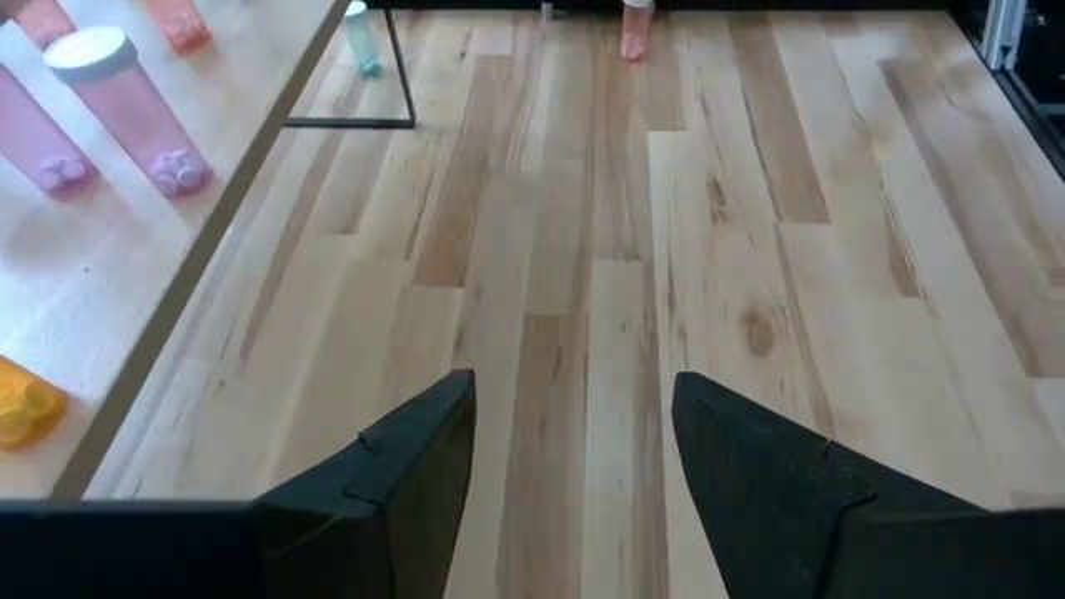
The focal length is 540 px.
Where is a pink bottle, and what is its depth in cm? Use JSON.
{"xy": [90, 59], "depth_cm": 18.3}
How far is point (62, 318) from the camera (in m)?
0.195
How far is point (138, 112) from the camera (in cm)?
20.4
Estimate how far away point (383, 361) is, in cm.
35.0
